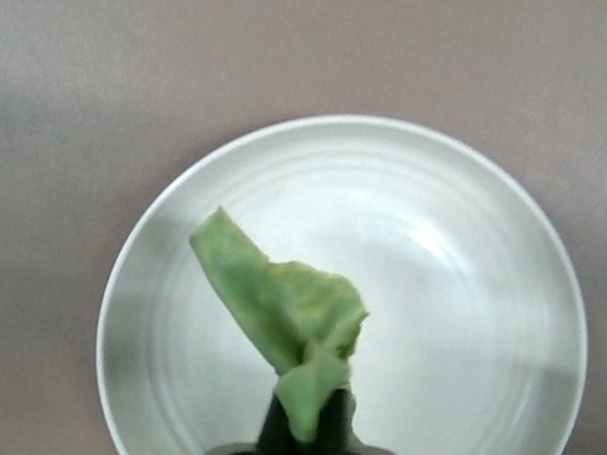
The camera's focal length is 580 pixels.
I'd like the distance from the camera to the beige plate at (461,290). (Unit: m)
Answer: roughly 0.244 m
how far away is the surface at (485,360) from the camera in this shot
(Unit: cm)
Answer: roughly 24.6 cm
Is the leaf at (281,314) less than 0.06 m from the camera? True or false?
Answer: false
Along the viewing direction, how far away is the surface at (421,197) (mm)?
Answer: roughly 237 mm
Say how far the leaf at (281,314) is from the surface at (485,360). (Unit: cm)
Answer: roughly 13.5 cm
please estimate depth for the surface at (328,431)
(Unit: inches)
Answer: roughly 5.3 in
